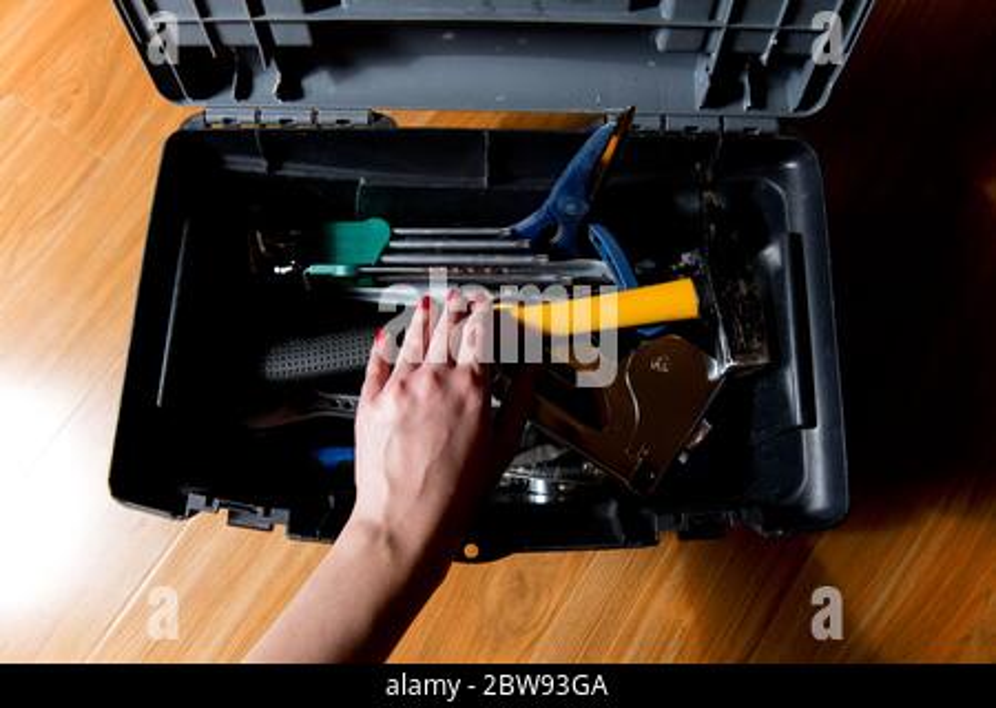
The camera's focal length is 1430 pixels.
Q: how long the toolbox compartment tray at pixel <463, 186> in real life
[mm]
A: ~460mm
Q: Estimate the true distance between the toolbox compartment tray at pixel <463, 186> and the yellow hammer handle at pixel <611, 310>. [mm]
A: ~132mm
